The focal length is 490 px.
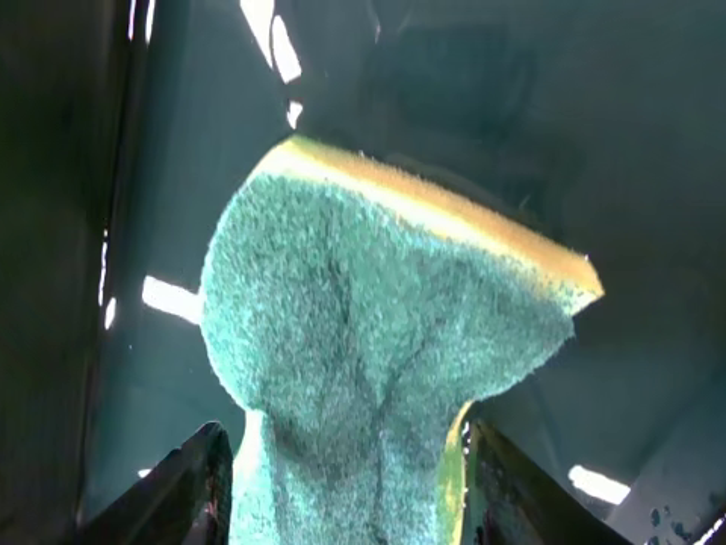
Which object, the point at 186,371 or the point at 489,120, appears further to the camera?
the point at 186,371

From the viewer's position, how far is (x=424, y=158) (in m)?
0.11

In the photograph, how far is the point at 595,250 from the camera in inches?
4.24

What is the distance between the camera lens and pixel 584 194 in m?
0.10

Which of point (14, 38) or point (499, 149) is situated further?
point (499, 149)

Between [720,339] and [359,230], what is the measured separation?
8.9 centimetres

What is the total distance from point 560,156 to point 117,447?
0.15 meters

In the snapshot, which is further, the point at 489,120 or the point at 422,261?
the point at 489,120

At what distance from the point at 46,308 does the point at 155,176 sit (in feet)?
0.13

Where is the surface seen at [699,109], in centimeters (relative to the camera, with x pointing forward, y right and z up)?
(9.5, 6.5, 3.1)

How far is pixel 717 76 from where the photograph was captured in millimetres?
93

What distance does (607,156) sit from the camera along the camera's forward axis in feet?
0.33

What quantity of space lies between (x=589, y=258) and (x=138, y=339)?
0.383ft

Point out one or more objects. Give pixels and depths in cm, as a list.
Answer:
- sponge [350,303]: 8.4 cm

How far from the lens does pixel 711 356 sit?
0.11 m

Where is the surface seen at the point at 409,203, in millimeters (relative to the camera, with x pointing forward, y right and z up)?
(81, 7, 11)

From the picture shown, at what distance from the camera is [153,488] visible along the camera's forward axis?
0.07 m

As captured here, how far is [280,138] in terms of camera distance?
0.11 meters
